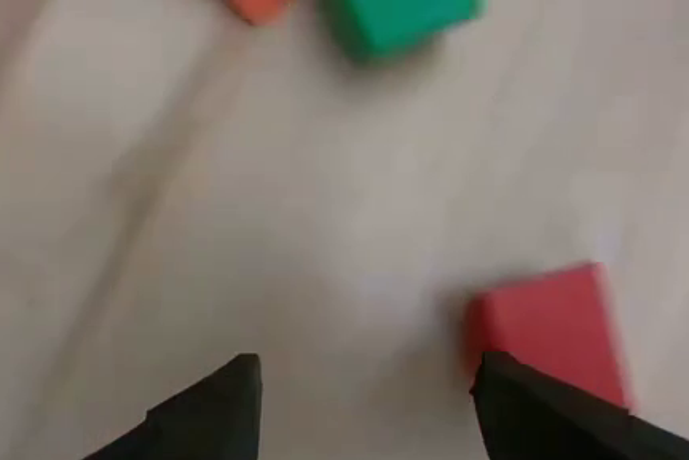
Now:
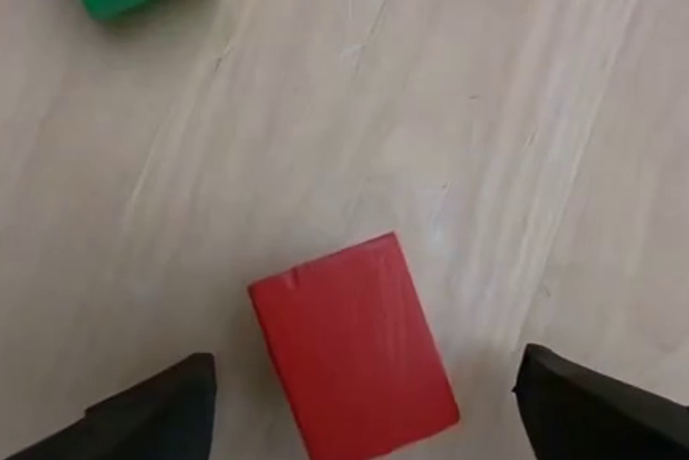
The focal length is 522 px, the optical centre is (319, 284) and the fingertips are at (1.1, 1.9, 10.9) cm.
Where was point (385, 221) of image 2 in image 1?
[571, 244]
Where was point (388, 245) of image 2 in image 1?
[583, 271]
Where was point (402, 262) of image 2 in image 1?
[596, 287]
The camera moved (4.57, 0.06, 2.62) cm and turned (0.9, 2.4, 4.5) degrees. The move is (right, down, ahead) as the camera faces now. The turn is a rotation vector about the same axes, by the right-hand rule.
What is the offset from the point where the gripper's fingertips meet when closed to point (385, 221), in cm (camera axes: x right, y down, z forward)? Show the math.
In image 1: (571, 244)
Lens distortion: small
Corrected for the turn = (571, 244) rotated by (-0.9, -2.4, -4.5) degrees = (541, 235)
Disparity in x = 541 − 385 = 156 px
Pixels from centre = 541 − 319 = 222 px
Depth = (focal length × move right − pixels from centre × move ahead) ÷ disparity = (522 × 4.57 − 222 × 2.62) ÷ 156 = (2385.54 − 581.64) ÷ 156 = 1803.9 ÷ 156 = 11.6 cm
Right of the camera = (x − centre x) × depth ÷ focal length = (385 − 319) × 11.6 ÷ 522 = 1.5 cm
Down from the camera = (y − centre y) × depth ÷ focal length = (221 − 284) × 11.6 ÷ 522 = -1.4 cm
From the fingertips = (right, down, depth) − fingertips = (1.5, -1.4, 11.6) − (1.1, 1.9, 10.9) = (0.4, -3.3, 0.7) cm
Would the fingertips close on that exact spot? no
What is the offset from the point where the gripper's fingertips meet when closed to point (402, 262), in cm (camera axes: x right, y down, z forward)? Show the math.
In image 1: (596, 287)
Lens distortion: small
Corrected for the turn = (596, 287) rotated by (-0.9, -2.4, -4.5) degrees = (568, 275)
Disparity in x = 568 − 402 = 166 px
Pixels from centre = 568 − 319 = 249 px
Depth = (focal length × move right − pixels from centre × move ahead) ÷ disparity = (522 × 4.57 − 249 × 2.62) ÷ 166 = (2385.54 − 652.38) ÷ 166 = 1733.16 ÷ 166 = 10.4 cm
Right of the camera = (x − centre x) × depth ÷ focal length = (402 − 319) × 10.4 ÷ 522 = 1.7 cm
Down from the camera = (y − centre y) × depth ÷ focal length = (262 − 284) × 10.4 ÷ 522 = -0.4 cm
From the fingertips = (right, down, depth) − fingertips = (1.7, -0.4, 10.4) − (1.1, 1.9, 10.9) = (0.6, -2.3, -0.5) cm
Would the fingertips close on that exact spot? no
